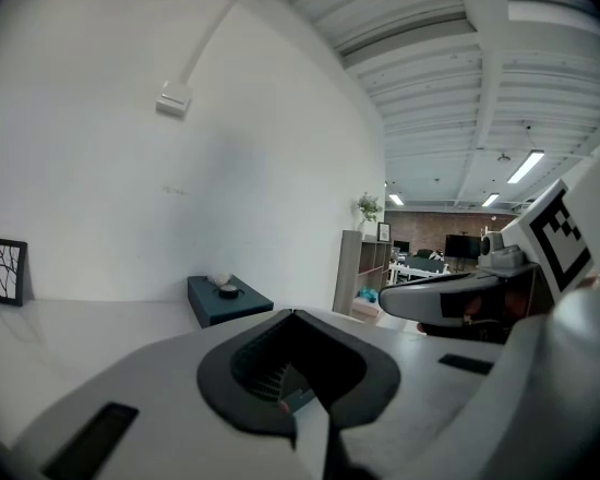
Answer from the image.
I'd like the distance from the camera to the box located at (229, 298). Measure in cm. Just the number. 34.6
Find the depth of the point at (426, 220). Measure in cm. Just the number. 414.9
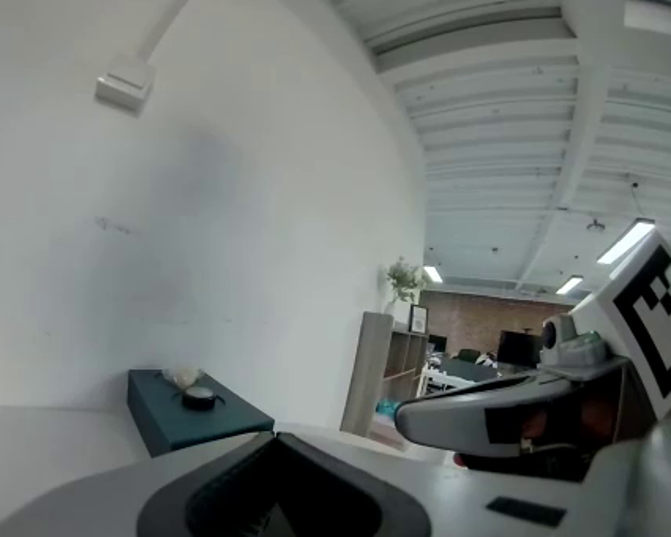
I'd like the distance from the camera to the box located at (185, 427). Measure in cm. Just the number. 18.7
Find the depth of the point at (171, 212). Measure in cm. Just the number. 36.6
